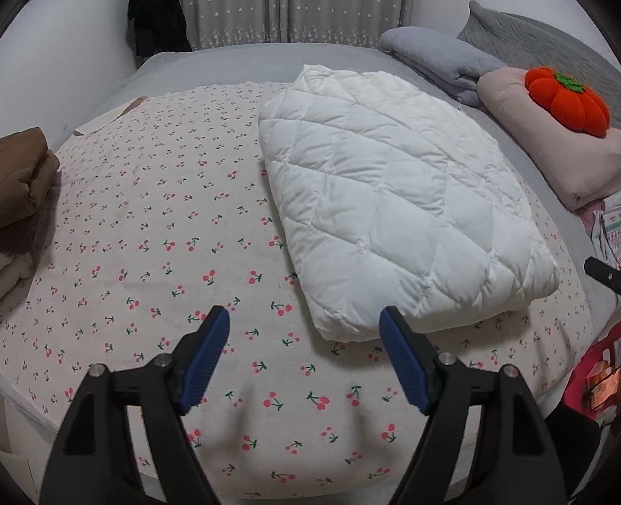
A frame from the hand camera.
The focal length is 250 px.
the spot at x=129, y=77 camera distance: 737 millimetres
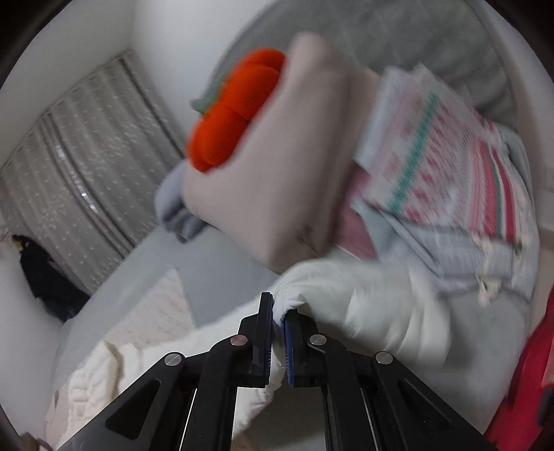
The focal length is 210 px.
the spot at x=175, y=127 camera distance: 1861 millimetres
